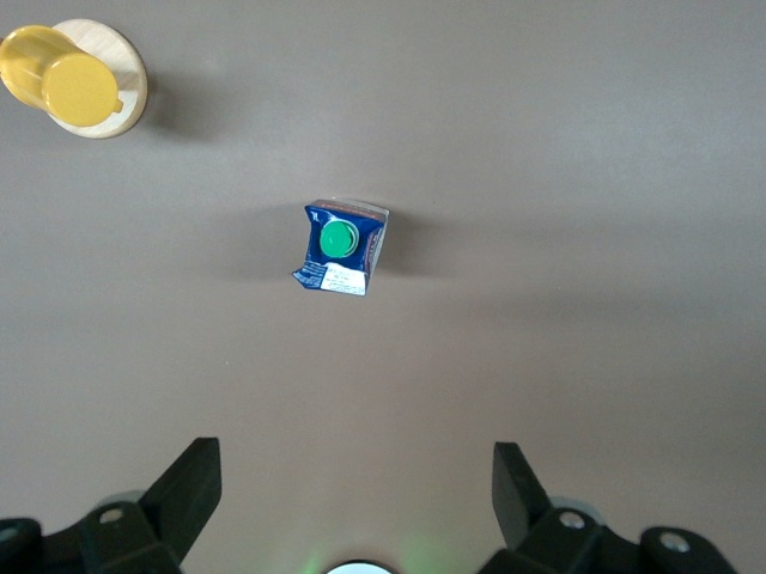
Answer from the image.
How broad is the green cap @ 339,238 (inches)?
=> 1.3 in
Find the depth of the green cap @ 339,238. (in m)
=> 0.392 m
